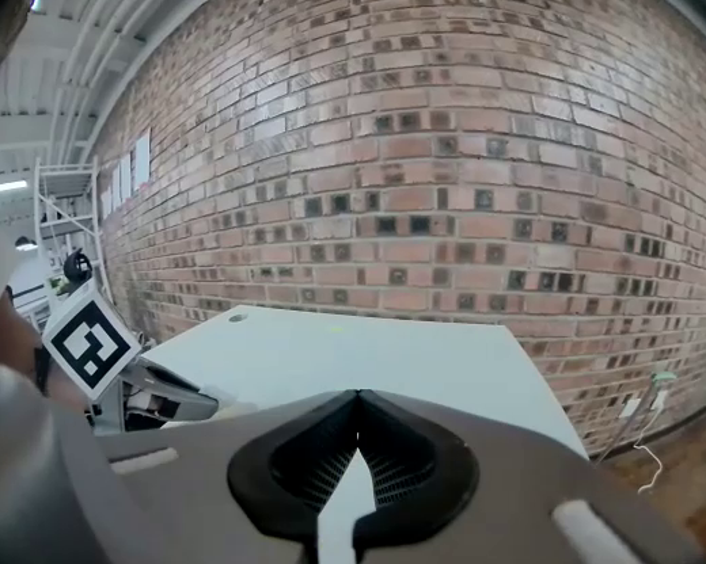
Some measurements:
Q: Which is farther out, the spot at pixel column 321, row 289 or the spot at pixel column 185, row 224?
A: spot at pixel column 185, row 224
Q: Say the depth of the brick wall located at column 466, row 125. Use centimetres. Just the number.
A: 35.7
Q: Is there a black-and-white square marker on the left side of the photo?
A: Yes, a black-and-white square marker is visible on the left.
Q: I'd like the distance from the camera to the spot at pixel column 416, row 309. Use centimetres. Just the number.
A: 49.6
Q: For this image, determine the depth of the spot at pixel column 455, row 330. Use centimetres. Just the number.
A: 42.5
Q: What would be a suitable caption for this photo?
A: A gripper's black fingers point toward a nearly bare table beside a brick wall.
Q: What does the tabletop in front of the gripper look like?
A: It is a plain, pale tabletop with a small round hole near one corner.
